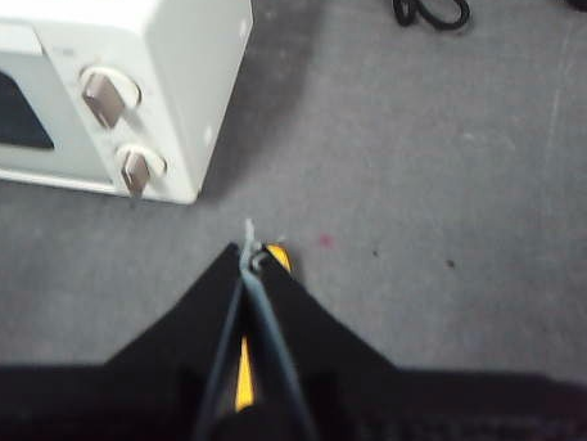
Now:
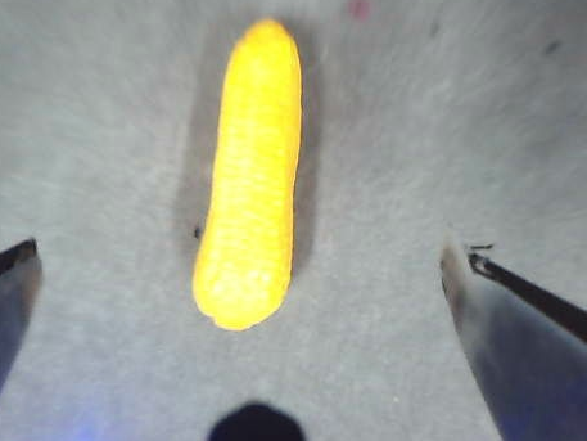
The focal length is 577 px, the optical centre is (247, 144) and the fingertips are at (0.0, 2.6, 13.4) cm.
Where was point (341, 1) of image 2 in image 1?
[314, 238]
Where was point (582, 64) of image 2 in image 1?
[470, 275]
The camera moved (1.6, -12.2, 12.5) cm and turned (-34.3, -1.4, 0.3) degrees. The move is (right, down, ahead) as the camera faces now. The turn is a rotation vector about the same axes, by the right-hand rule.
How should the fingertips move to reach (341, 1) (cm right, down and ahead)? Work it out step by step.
In image 1: (314, 238)
Lens distortion: small
With the camera's turn undone = (314, 238) rotated by (34.3, 1.4, -0.3) degrees = (335, -126)
Disparity in y = -126 - 1 = -127 px
Pixels from centre = -126 - 144 = -270 px
Depth = (focal length × move down - pixels from centre × move ahead) / disparity = (577 × (-12.2) - (-270) × 12.5) / (-127) = (-7039.4 - (-3375)) / (-127) = -3664.4 / (-127) = 28.9 cm
Right of the camera = (x - centre x) × depth / focal length = (341 - 247) × 28.9 / 577 = 4.7 cm
Down from the camera = (y - centre y) × depth / focal length = (1 - 144) × 28.9 / 577 = -7.2 cm
Offset = (right, down, depth) - fingertips = (4.7, -7.2, 28.9) - (0.0, 2.6, 13.4) = (4.7, -9.8, 15.5) cm
Between the fingers? no
